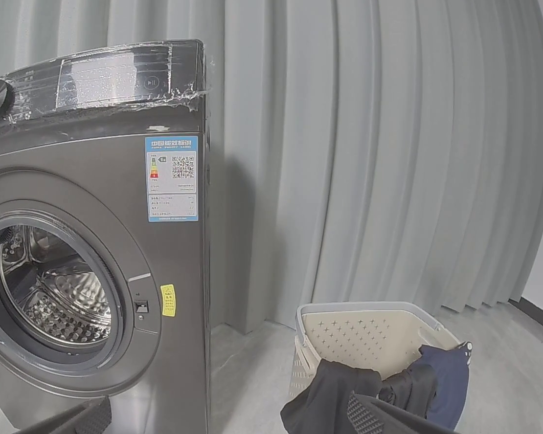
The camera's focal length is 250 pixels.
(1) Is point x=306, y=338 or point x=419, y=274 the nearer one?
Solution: point x=306, y=338
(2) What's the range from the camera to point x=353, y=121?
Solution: 94.2cm
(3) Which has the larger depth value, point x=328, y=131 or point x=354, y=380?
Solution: point x=328, y=131
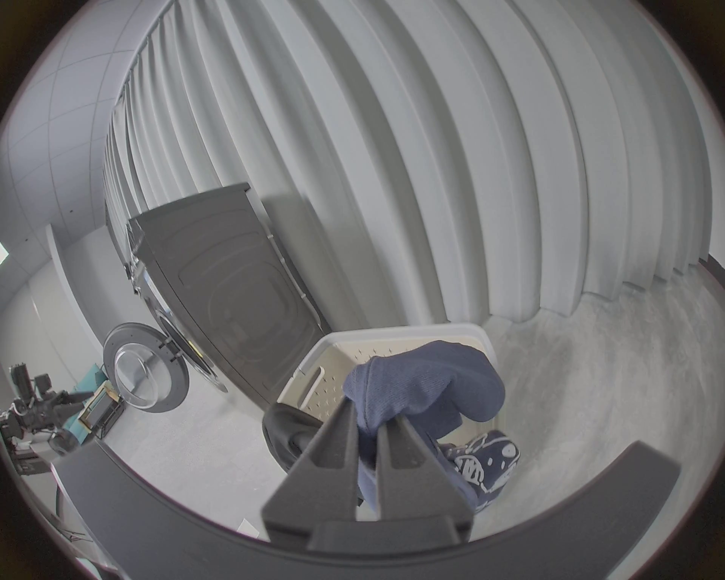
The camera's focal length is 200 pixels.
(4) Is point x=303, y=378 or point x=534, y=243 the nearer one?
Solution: point x=303, y=378
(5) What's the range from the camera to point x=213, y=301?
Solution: 43.2cm
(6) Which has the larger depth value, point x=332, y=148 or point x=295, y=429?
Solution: point x=332, y=148
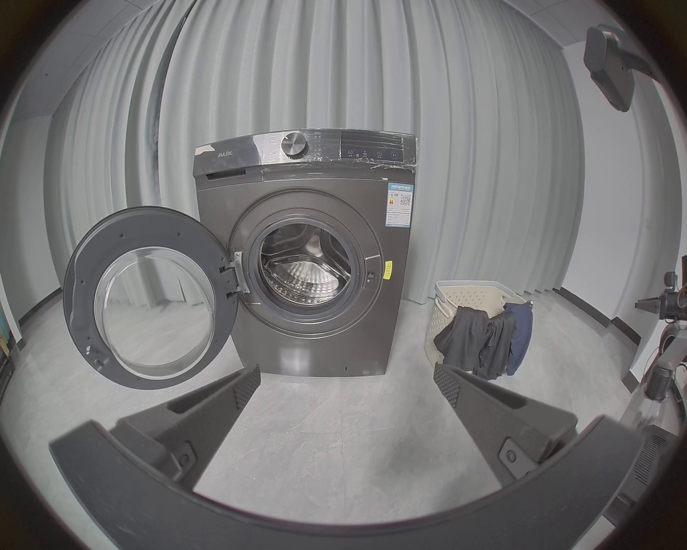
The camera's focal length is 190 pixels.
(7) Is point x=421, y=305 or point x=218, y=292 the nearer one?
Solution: point x=218, y=292
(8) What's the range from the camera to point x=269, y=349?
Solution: 62.3cm
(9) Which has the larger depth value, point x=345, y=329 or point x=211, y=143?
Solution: point x=345, y=329
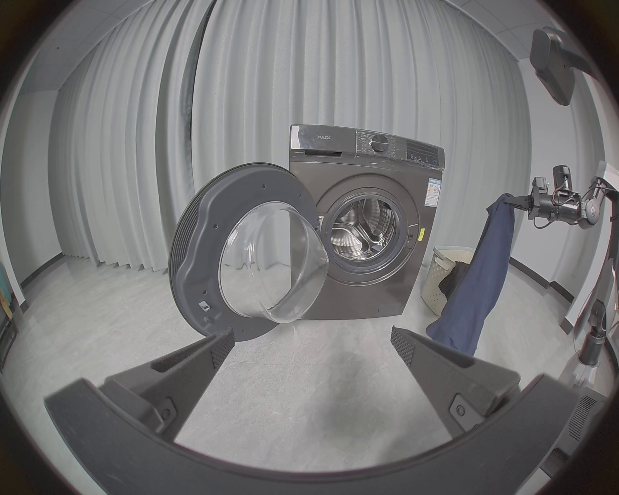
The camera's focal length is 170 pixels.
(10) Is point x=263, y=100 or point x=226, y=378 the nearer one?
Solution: point x=226, y=378
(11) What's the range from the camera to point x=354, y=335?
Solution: 72.3cm
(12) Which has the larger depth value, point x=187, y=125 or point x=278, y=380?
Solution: point x=187, y=125
